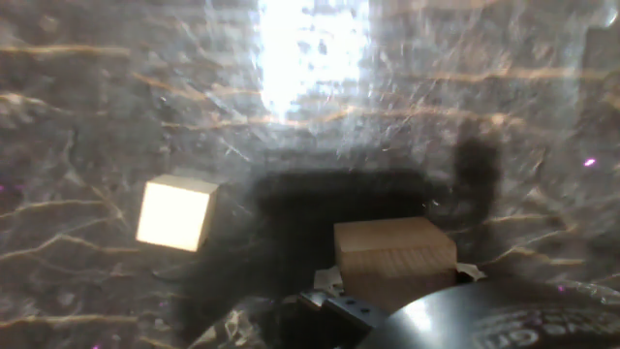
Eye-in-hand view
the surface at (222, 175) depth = 243 mm
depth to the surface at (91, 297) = 251 mm
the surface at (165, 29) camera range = 228 mm
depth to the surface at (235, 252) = 251 mm
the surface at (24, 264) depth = 245 mm
